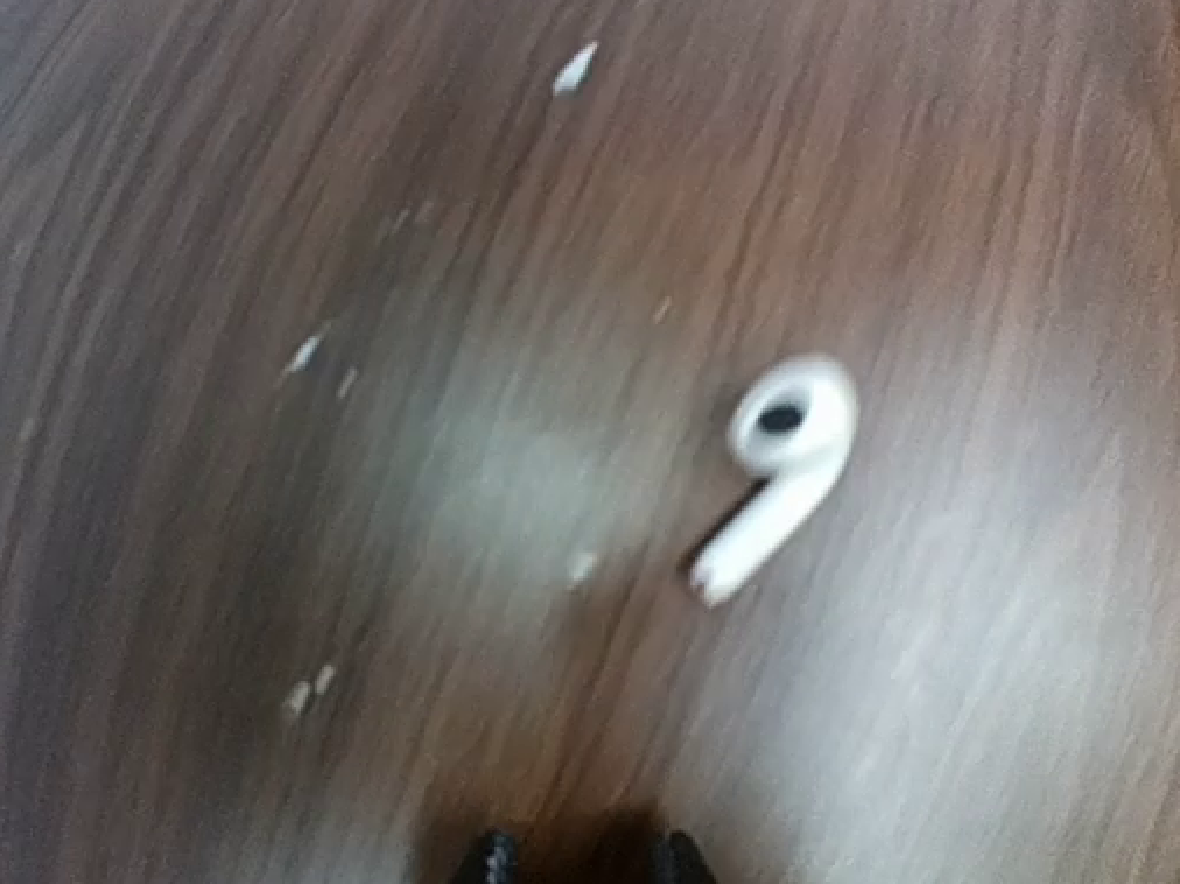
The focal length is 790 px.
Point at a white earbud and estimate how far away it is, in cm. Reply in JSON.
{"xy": [791, 435], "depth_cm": 10.3}
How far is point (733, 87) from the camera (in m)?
0.11
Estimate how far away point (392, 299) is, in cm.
11.0
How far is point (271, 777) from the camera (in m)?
0.10
